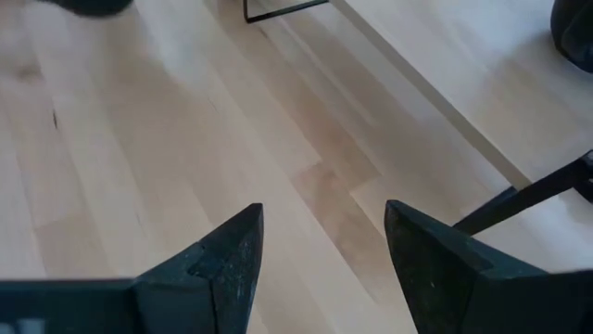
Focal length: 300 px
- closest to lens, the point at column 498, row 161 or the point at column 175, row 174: point at column 498, row 161
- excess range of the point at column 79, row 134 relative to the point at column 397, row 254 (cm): 23.8
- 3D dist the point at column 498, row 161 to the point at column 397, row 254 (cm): 13.9
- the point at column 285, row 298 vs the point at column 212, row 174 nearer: point at column 285, row 298
